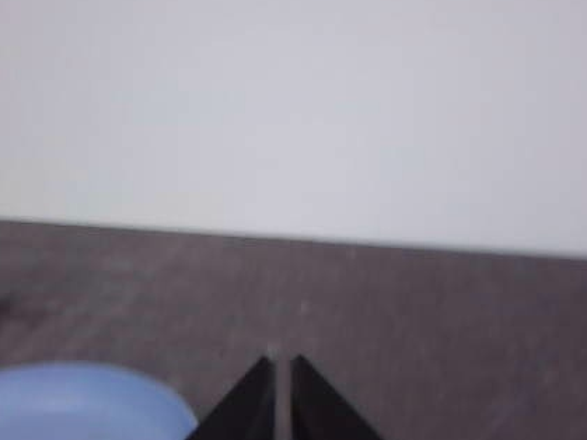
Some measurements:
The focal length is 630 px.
### I need to know: is the plate near (0,437) over 80 centimeters from the camera?
(a) Yes
(b) No
(b)

### Compute the norm of the vector from the plate near (0,437) to the surface at (111,126).
(a) 140 centimeters
(b) 95 centimeters
(c) 65 centimeters
(d) 44 centimeters
(d)

### I need the actual distance from the surface at (384,254) to the surface at (464,299), not the on-screen one.
(a) 13 centimeters
(b) 8 centimeters
(a)

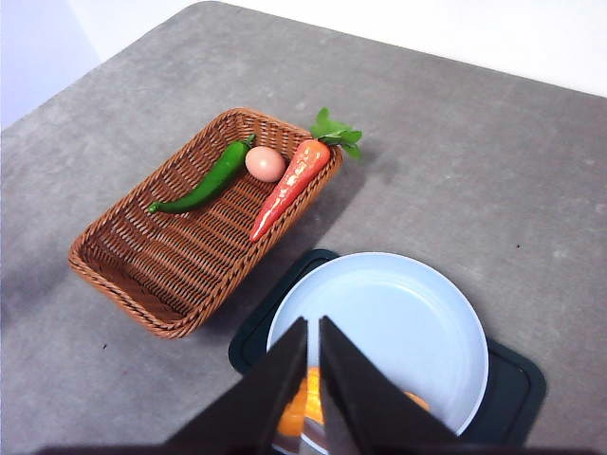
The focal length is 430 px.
### I need to know: is the corn near (296,412) over 20 centimeters from the camera?
(a) No
(b) Yes
(a)

### Compute the norm of the vector from the plate near (389,318) to the corn near (296,412).
(a) 21 centimeters
(b) 7 centimeters
(c) 35 centimeters
(d) 12 centimeters
(c)

### I need the actual distance from the surface at (309,409) to the surface at (89,215), not the on-screen one.
(a) 13 centimeters
(b) 73 centimeters
(c) 23 centimeters
(d) 41 centimeters
(d)

